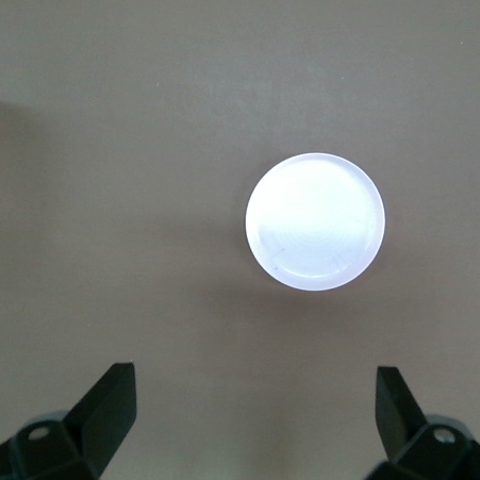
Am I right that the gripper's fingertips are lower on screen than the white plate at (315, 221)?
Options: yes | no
yes
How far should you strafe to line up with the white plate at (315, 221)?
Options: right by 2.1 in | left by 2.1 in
right by 2.1 in
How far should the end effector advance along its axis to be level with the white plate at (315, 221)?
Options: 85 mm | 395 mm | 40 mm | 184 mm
395 mm
